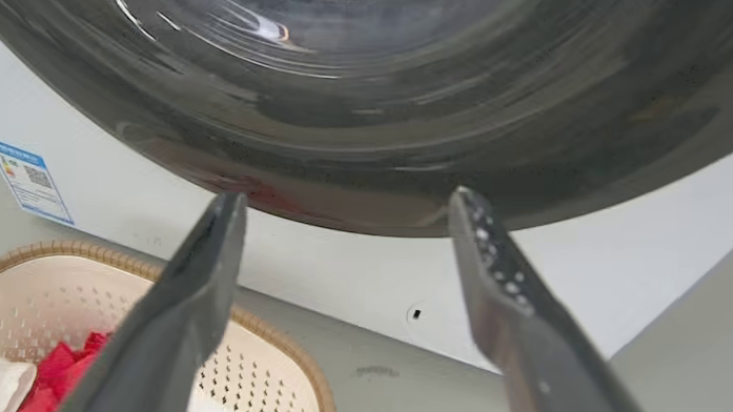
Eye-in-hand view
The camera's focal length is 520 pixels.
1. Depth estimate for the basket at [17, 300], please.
It's 41.9 centimetres away.
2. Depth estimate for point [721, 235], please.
It's 31.7 centimetres away.
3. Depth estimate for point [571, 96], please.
It's 24.0 centimetres away.
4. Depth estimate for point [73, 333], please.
It's 47.6 centimetres away.
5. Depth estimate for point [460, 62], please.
It's 26.6 centimetres away.
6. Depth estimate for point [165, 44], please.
It's 30.8 centimetres away.
